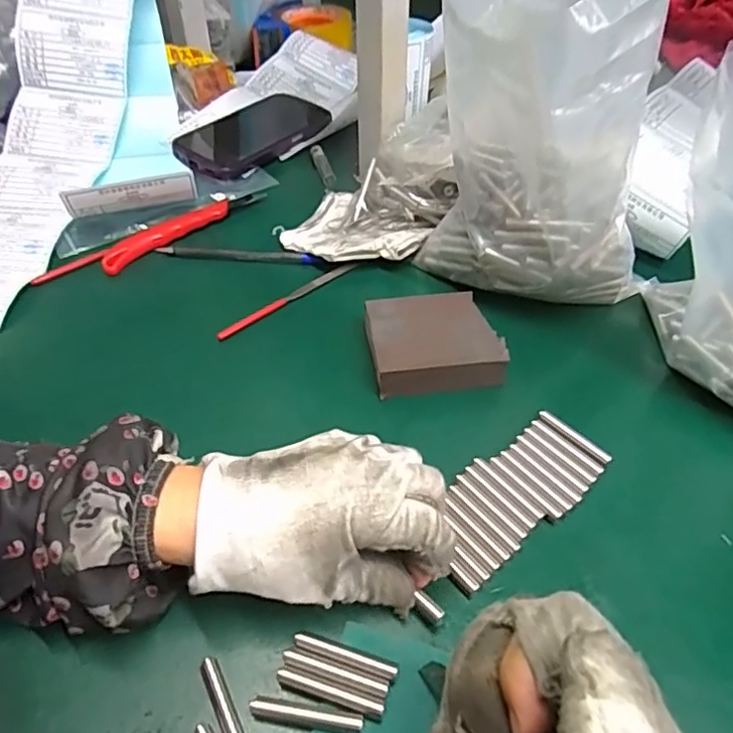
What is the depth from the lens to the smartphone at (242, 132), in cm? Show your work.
Edge pixels: (187, 165), (321, 107)
Physical span across the line of sight ≈ 14.7 cm
Span in the image = √((321 - 187)² + (165 - 107)²) = 146 px
Focal length ≈ 600 px
Depth = focal length × physical span / span in the image = 600 × 14.7 / 146 = 60.4 cm
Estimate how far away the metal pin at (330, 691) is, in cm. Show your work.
Edge pixels: (277, 675), (383, 714)
Physical span across the line of sight ≈ 4.8 cm
Span in the image = √((383 - 277)² + (714 - 675)²) = 113 px
Depth = focal length × physical span / span in the image = 600 × 4.8 / 113 = 25.5 cm
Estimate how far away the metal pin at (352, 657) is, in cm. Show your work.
Edge pixels: (293, 638), (397, 673)
Physical span across the line of sight ≈ 4.9 cm
Span in the image = √((397 - 293)² + (673 - 638)²) = 110 px
Depth = focal length × physical span / span in the image = 600 × 4.9 / 110 = 26.7 cm
